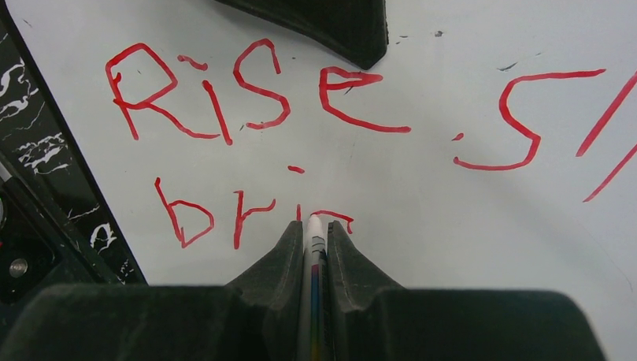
Length of the straight line joining pixel (104, 10) and pixel (419, 284), in mm? Leave out the unit.
226
If you measured from the camera, would pixel (14, 163) or pixel (104, 10) be closer?
pixel (104, 10)
what is distance of pixel (303, 119) to the camera
Measure in mm. Leave out the unit.
165
How much distance separates the camera from pixel (33, 50), in mm? Leave out the unit.
161
Which would the camera see as farther away: pixel (97, 146) or pixel (419, 284)?
pixel (419, 284)
